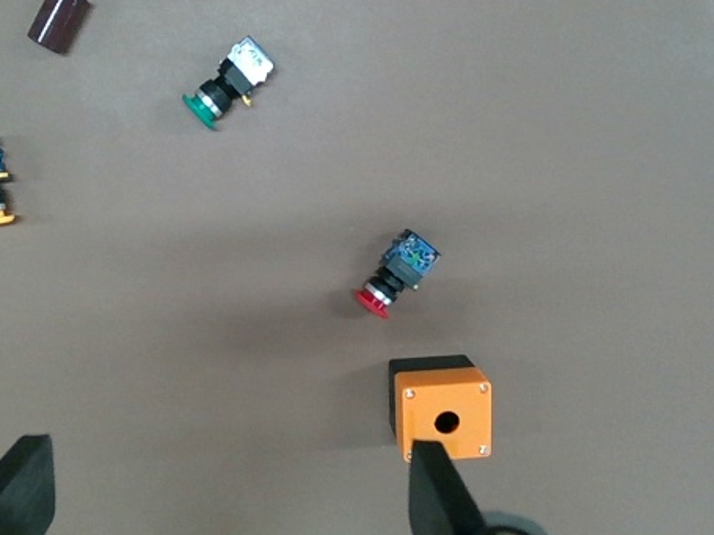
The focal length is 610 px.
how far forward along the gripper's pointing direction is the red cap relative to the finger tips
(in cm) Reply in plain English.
I'd say 38.1 centimetres.
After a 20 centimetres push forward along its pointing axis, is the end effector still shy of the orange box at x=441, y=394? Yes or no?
yes
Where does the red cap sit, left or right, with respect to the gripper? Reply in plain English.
Right, judging by the image.
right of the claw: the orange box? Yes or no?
yes
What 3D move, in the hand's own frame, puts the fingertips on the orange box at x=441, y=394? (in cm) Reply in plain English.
Move the gripper 15.6 centimetres right, 12.2 centimetres down and 34.6 centimetres forward.
